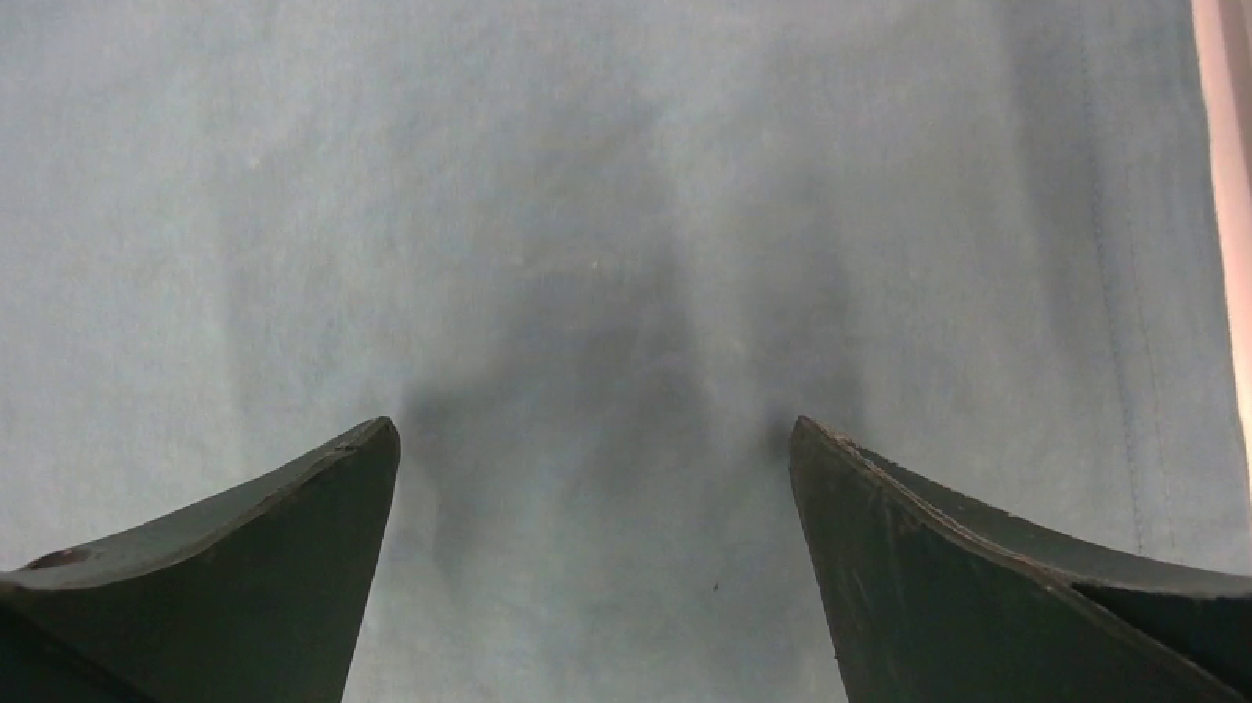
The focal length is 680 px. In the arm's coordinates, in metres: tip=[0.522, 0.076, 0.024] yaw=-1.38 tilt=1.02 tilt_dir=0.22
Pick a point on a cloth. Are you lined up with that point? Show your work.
Cloth: pixel (589, 221)
Going straight down, the gripper lands at: (595, 435)
Gap right in the image ≈ -0.001 m
Gap up in the image ≈ 0.051 m
Image right, in the arm's axes = (cos(yaw), sin(yaw)) = (cos(-1.38), sin(-1.38)) = (0.190, -0.982)
Image up, in the arm's axes = (-sin(yaw), cos(yaw)) = (0.982, 0.190)
Move = gap right · image right + gap up · image up = -0.001 · (0.190, -0.982) + 0.051 · (0.982, 0.190) = (0.050, 0.011) m
New position = tip + move = (0.522, 0.076) + (0.050, 0.011) = (0.572, 0.087) m
Distance to move = √(0.050² + 0.011²) = 0.051 m
Lined up (within 0.02 m)? 0.051 ≥ 0.02, so no
